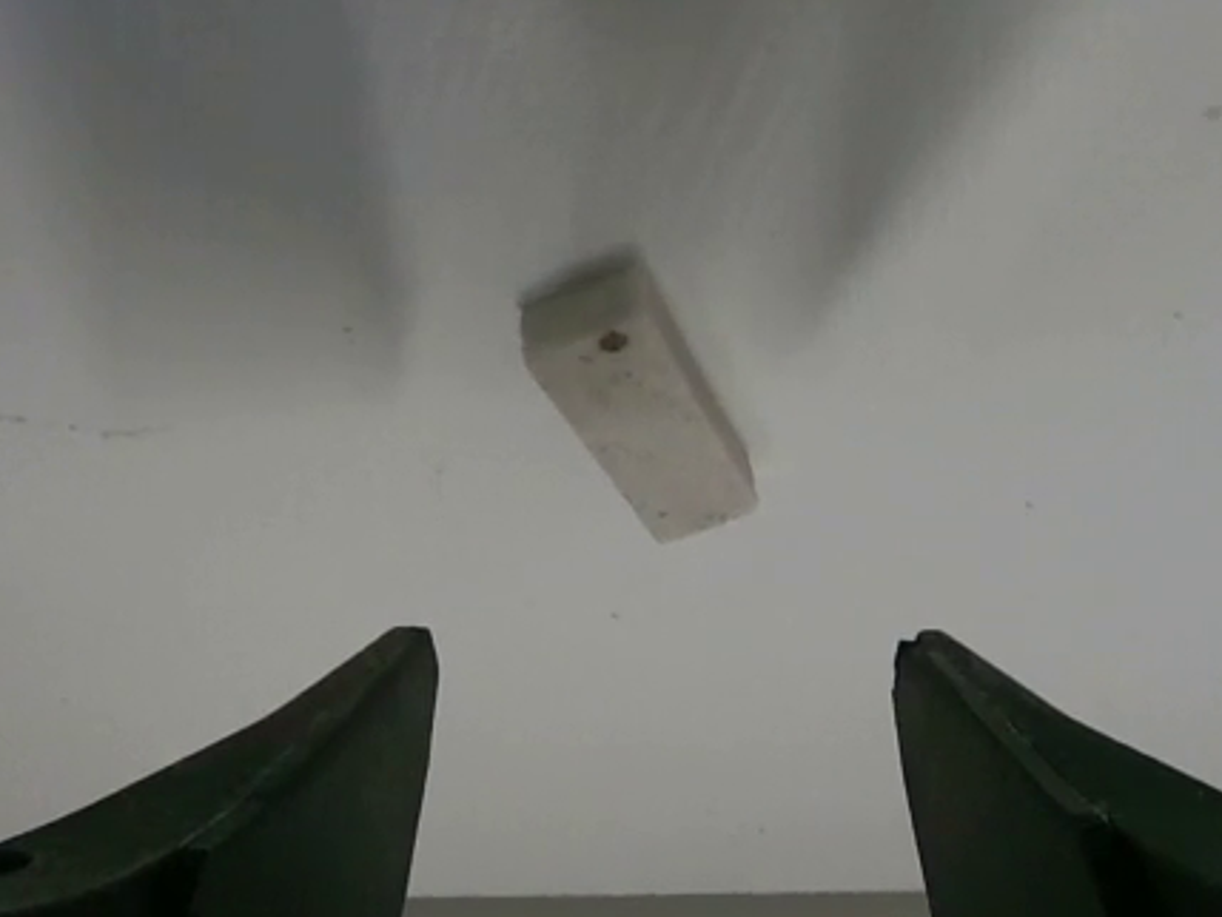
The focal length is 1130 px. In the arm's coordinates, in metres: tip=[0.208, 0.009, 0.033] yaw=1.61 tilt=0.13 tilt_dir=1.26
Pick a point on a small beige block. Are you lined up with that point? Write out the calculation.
Small beige block: pixel (608, 354)
Going straight down, the gripper lands at: (625, 396)
Offset right in the picture ≈ -0.002 m
Offset up in the picture ≈ 0.009 m
Picture right, in the arm's axes = (cos(yaw), sin(yaw)) = (cos(1.61), sin(1.61)) = (-0.039, 0.999)
Picture up, in the arm's axes = (-sin(yaw), cos(yaw)) = (-0.999, -0.039)
Move = offset right · picture right + offset up · picture up = -0.002 · (-0.039, 0.999) + 0.009 · (-0.999, -0.039) = (-0.009, -0.002) m
Target = tip + move = (0.208, 0.009) + (-0.009, -0.002) = (0.199, 0.007) m
Length of the move = √((-0.009)² + (-0.002)²) = 0.009 m
Lined up (within 0.02 m)? 0.009 < 0.02, so yes
